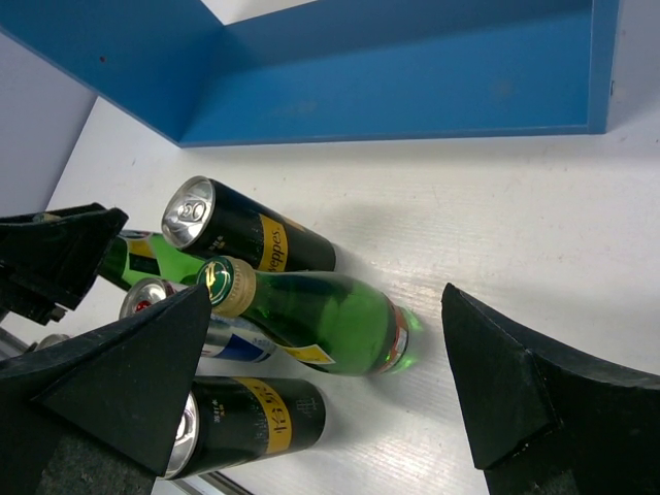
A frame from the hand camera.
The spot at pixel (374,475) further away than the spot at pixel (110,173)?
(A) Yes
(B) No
(B)
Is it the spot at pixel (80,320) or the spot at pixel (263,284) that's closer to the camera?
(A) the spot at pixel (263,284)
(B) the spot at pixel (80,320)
(A)
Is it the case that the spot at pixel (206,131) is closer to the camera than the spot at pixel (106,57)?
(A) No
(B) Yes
(A)
